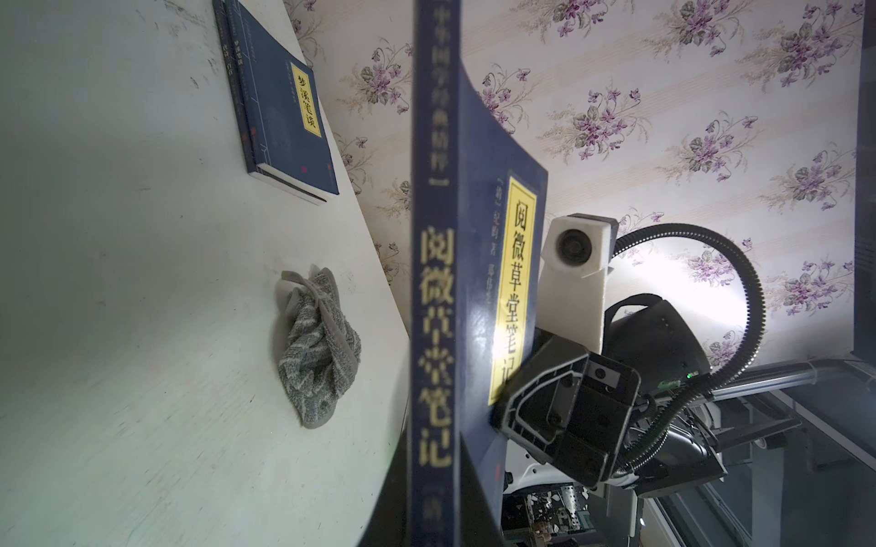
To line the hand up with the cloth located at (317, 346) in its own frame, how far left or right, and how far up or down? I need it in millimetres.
It's 113 mm to the left and 109 mm down.
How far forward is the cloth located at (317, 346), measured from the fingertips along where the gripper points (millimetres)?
Roughly 172 mm ahead of the tips.
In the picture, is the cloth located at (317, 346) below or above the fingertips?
In the picture, the cloth located at (317, 346) is above the fingertips.
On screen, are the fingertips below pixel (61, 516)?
No.
